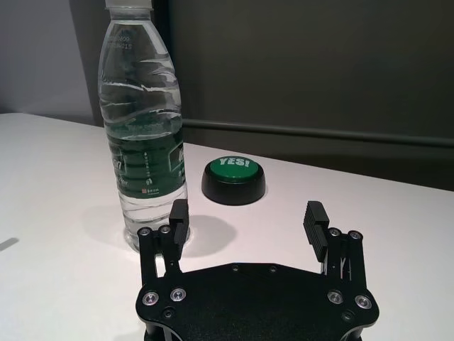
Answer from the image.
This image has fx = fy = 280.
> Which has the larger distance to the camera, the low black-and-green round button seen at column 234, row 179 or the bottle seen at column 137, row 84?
low black-and-green round button
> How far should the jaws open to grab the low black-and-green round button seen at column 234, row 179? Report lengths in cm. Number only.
8
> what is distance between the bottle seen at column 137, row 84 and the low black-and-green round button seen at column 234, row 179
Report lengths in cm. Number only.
18
